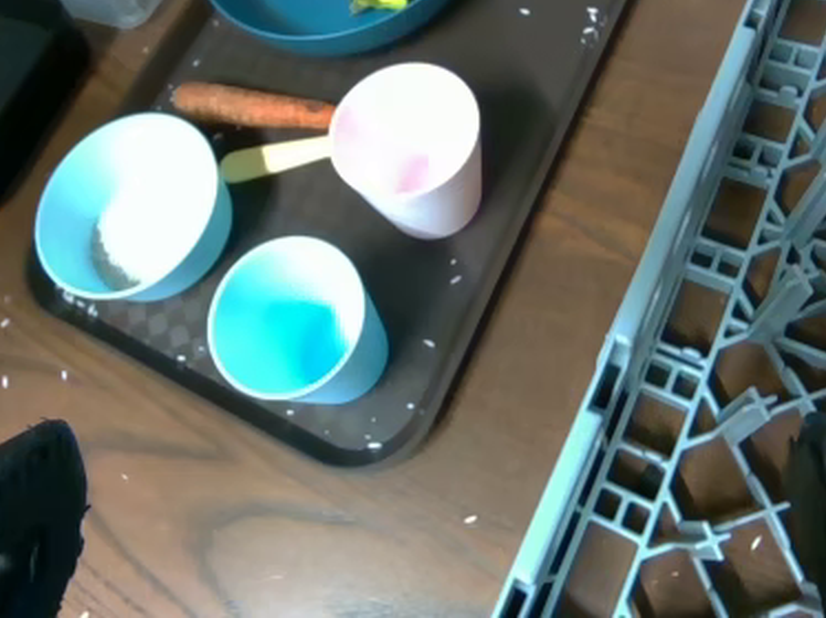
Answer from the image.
does the gripper need to shift right to line up with the black tray at [524, 29]
Return a boolean.
Answer: True
If you want to line up with the orange-brown stick at [219, 102], is it a left or a right move? Tell me briefly.
Answer: From what I can see, left.
how far till the fingertips are even with the orange-brown stick at [219, 102]
Tell me briefly.
Answer: 38.2 cm or so.
If the gripper moves 30 cm in the direction it points, is it still short of the black tray at [524, 29], or not? Return a boolean.
Answer: True
